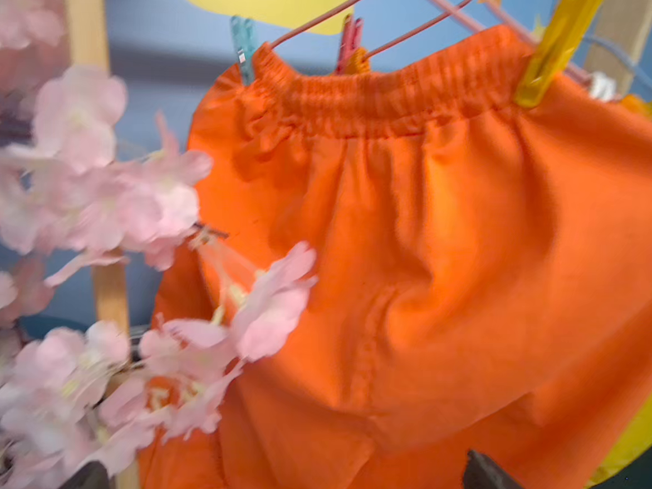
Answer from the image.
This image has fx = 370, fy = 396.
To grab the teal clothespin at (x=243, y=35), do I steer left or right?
Left.
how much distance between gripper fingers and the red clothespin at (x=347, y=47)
380 mm.
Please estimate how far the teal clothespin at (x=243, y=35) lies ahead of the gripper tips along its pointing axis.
330 mm.
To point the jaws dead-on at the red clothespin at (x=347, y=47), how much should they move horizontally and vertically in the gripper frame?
Right 62 mm, up 89 mm.
